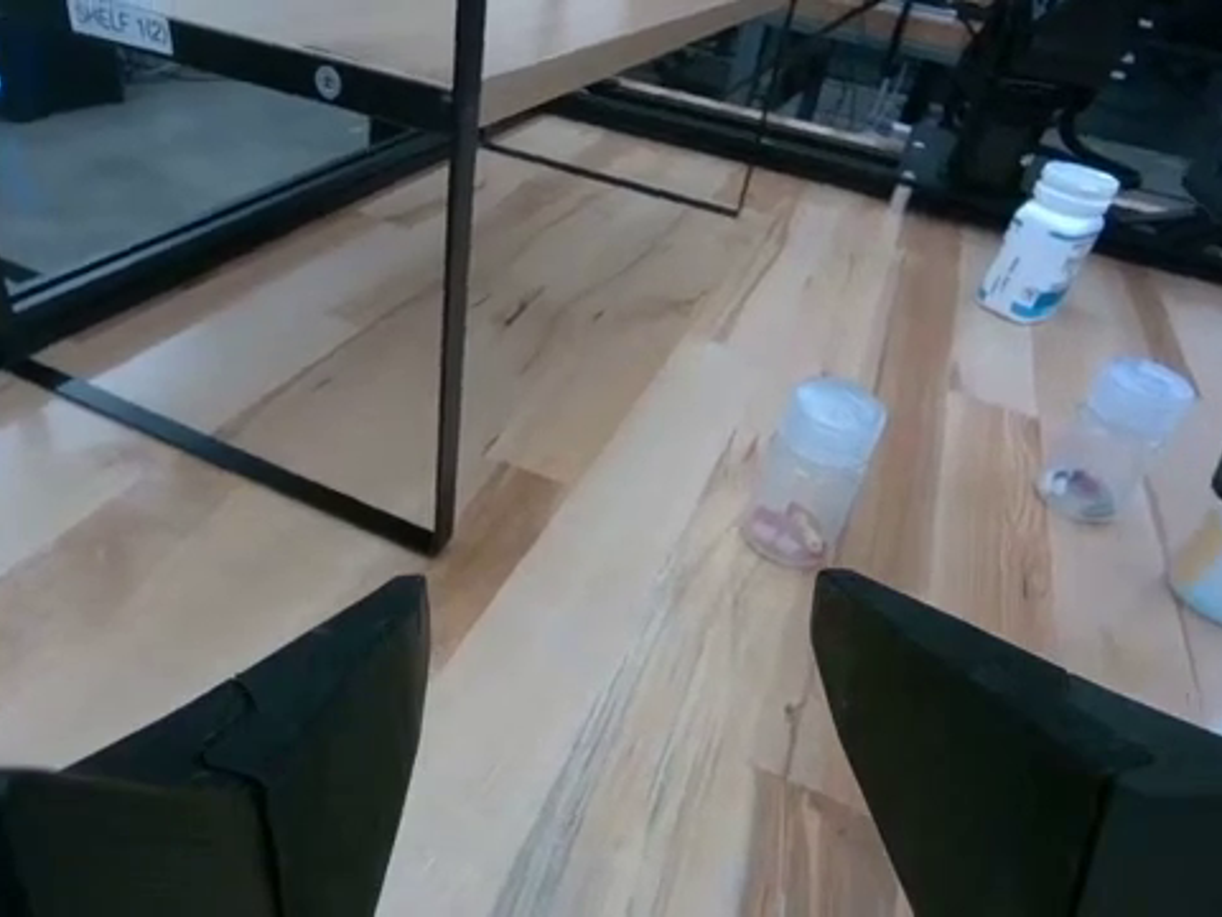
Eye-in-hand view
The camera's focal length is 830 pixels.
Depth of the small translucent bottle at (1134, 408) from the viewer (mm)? 313 millimeters
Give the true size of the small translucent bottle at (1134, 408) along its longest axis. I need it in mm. 68 millimeters
